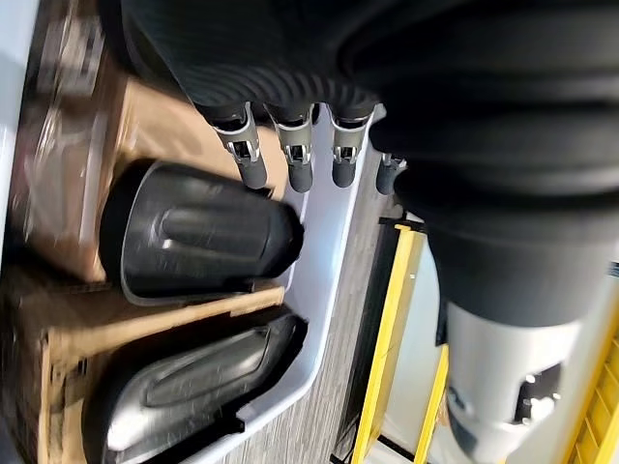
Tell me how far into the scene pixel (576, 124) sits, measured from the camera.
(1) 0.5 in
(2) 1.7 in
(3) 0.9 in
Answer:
(2) 1.7 in
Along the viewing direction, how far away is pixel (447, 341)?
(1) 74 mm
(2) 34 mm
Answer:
(1) 74 mm
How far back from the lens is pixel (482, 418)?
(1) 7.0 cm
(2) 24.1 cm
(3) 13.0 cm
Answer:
(1) 7.0 cm
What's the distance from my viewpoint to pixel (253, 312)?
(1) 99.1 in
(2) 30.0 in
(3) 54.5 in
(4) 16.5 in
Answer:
(4) 16.5 in
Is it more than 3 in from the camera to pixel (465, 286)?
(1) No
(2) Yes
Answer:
(1) No
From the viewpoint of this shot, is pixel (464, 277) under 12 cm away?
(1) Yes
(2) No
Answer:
(1) Yes
